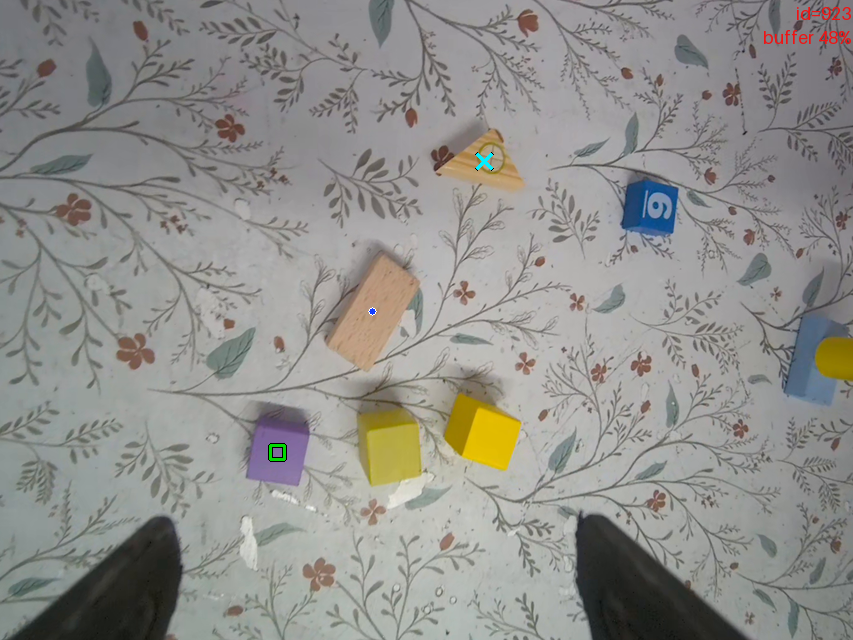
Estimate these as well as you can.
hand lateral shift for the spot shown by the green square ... Left 0.056 metres.
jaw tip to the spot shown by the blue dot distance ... 0.159 metres.
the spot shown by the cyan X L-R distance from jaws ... Right 0.065 metres.
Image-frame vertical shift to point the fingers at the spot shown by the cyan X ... Up.
